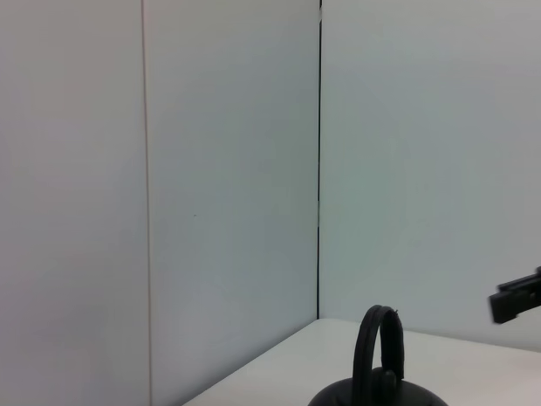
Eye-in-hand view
distance the surface at <195, 27> to the handle at <365, 354>: 40.1 cm
the surface at <195, 27> camera depth: 59.8 cm
the surface at <118, 381>/the handle at <365, 354> closer to camera: The handle at <365, 354>
the surface at <208, 60> observed depth: 62.2 cm
the surface at <489, 99> distance to camera: 76.5 cm
distance the surface at <371, 300> to the surface at <514, 85>: 39.3 cm
the surface at <514, 85> depth estimate: 74.9 cm
